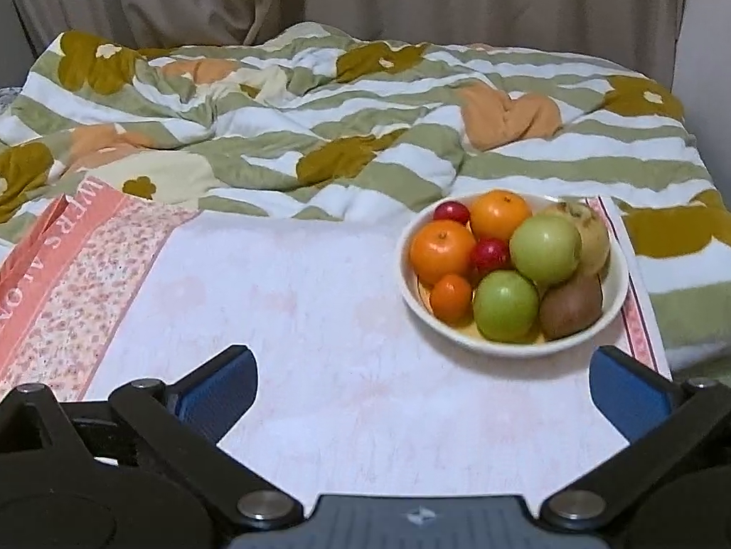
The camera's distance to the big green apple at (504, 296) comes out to 0.40 m.
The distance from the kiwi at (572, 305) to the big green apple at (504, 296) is 0.05 m.
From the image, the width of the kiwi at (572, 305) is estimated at 0.05 m.
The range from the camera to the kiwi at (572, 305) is 0.38 m.
